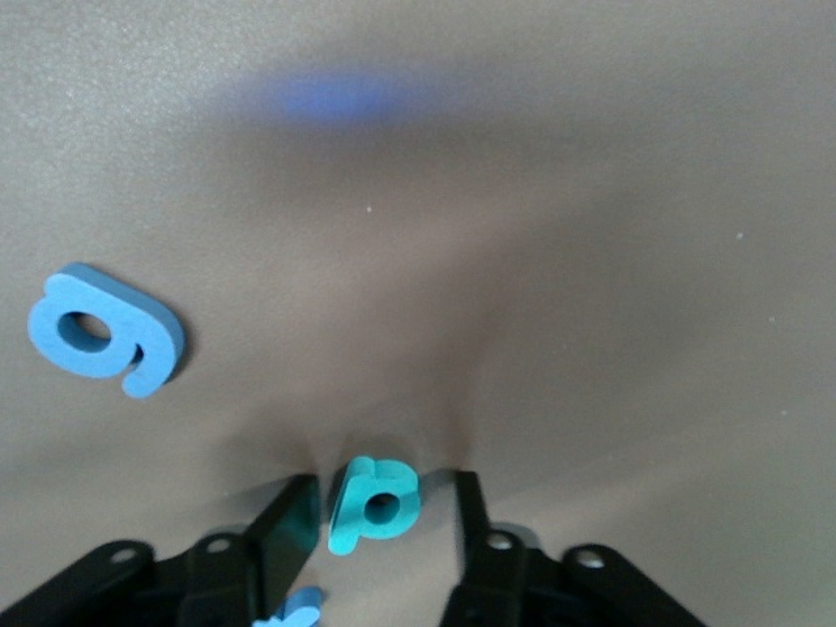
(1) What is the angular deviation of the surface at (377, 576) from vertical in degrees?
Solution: 90°
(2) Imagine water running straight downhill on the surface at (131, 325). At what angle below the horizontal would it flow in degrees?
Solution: 2°
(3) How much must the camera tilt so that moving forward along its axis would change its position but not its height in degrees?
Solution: 67°
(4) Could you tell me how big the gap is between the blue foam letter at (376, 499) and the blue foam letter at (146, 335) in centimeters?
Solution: 5.5 centimeters
